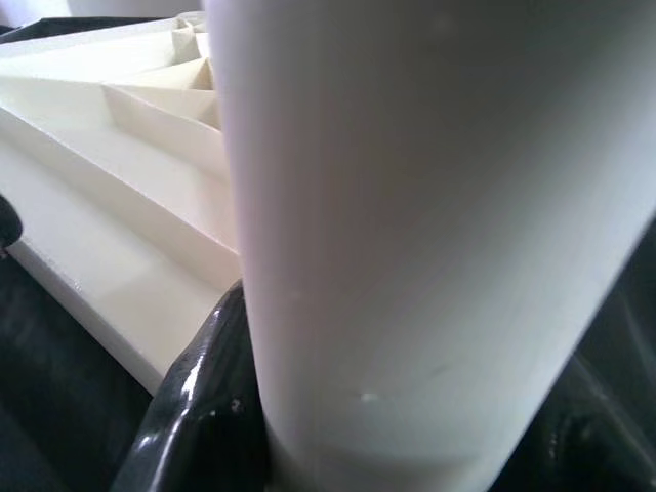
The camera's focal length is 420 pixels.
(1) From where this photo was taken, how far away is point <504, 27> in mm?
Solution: 39 mm
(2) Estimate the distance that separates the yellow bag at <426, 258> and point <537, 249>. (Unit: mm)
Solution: no yellow bag visible
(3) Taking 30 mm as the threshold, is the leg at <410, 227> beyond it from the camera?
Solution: yep
